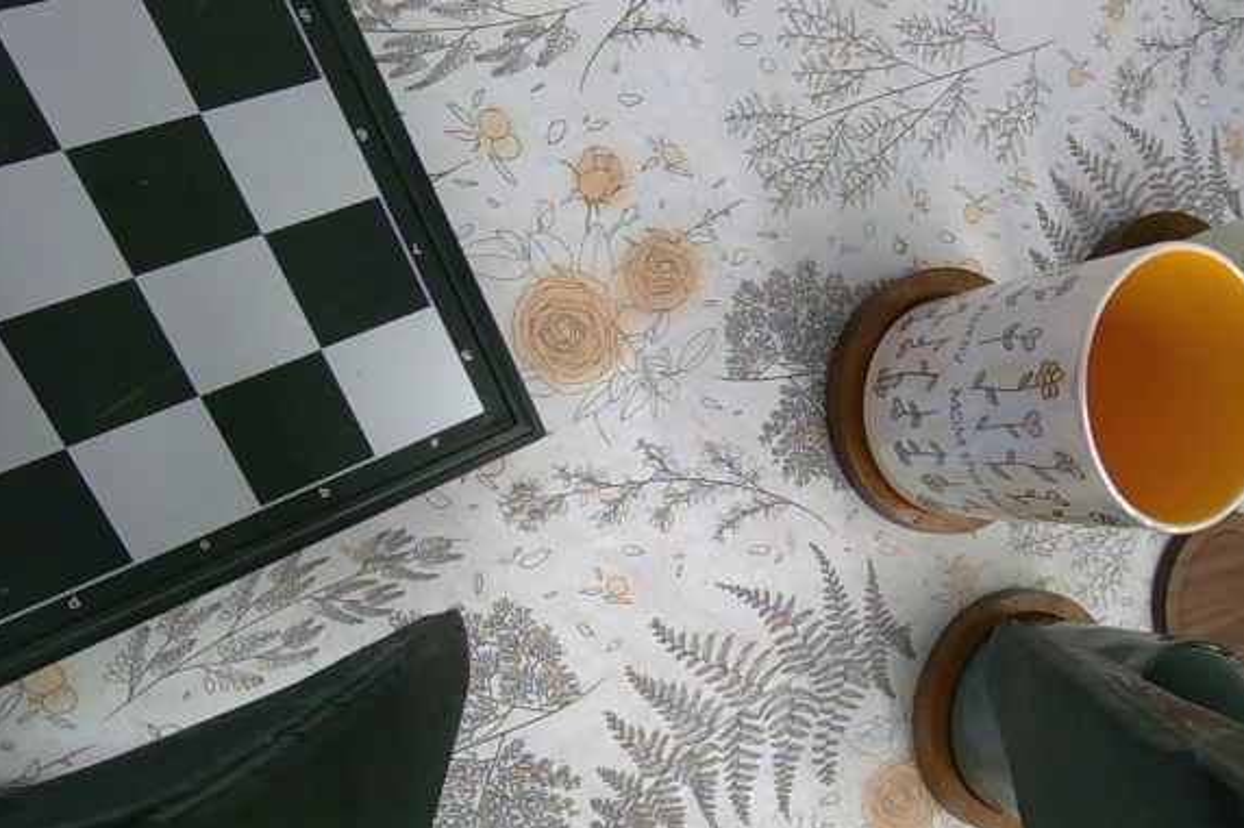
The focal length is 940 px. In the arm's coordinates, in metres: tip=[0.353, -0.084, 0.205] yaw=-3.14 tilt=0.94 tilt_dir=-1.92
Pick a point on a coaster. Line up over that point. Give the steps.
Coaster: at (1025, 603)
Spot straight below the gripper: (502, 578)
Offset right in the image ≈ 0.229 m
Offset up in the image ≈ -0.017 m
Image right, in the arm's axes = (cos(yaw), sin(yaw)) = (cos(-3.14), sin(-3.14)) = (-1.000, -0.002)
Image up, in the arm's axes = (-sin(yaw), cos(yaw)) = (0.002, -1.000)
Move = offset right · image right + offset up · image up = 0.229 · (-1.000, -0.002) + (-0.017) · (0.002, -1.000) = (-0.229, 0.017) m
New position = tip + move = (0.353, -0.084) + (-0.229, 0.017) = (0.124, -0.067) m
Length of the move = √((-0.229)² + 0.017²) = 0.230 m
Lined up already (within 0.02 m)? 0.230 ≥ 0.02, so no
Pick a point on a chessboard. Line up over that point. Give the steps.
Chessboard: at (166, 364)
Spot straight below the gripper: (502, 578)
Offset right in the image ≈ -0.098 m
Offset up in the image ≈ 0.063 m
Image right, in the arm's axes = (cos(yaw), sin(yaw)) = (cos(-3.14), sin(-3.14)) = (-1.000, -0.002)
Image up, in the arm's axes = (-sin(yaw), cos(yaw)) = (0.002, -1.000)
Move = offset right · image right + offset up · image up = -0.098 · (-1.000, -0.002) + 0.063 · (0.002, -1.000) = (0.098, -0.063) m
New position = tip + move = (0.353, -0.084) + (0.098, -0.063) = (0.451, -0.147) m
Length of the move = √(0.098² + (-0.063)²) = 0.117 m
Lined up already (within 0.02 m)? 0.117 ≥ 0.02, so no
